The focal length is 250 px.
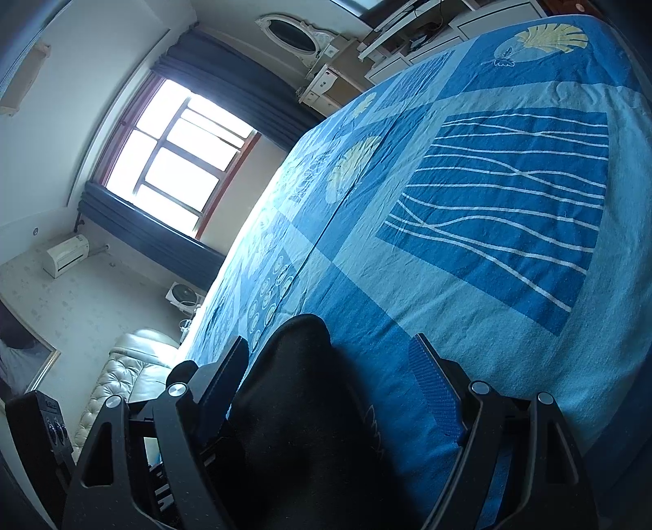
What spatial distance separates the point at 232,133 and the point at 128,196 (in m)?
1.603

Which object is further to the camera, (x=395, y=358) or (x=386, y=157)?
(x=386, y=157)

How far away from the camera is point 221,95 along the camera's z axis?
6.981 ft

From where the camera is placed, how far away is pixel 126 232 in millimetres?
2285

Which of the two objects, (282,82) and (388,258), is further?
(282,82)

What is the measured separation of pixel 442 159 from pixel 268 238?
0.446 metres

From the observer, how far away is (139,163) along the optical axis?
2270 millimetres

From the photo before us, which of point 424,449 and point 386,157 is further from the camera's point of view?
point 386,157

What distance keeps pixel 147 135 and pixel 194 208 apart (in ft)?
4.098

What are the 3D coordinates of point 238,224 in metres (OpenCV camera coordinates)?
(-1.119, -0.606, 2.889)

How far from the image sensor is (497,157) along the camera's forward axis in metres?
0.120

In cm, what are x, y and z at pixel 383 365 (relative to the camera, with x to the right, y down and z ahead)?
(3.0, 5.2, 13.4)

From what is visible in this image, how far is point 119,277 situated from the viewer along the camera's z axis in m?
2.206

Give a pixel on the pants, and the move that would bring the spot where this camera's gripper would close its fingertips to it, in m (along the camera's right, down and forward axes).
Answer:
(301, 407), offset (-0.018, 0.040, -0.001)

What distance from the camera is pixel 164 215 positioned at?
103.25 inches

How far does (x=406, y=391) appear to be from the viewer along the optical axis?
0.367 ft

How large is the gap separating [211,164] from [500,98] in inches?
126.55

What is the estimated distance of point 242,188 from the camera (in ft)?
9.073
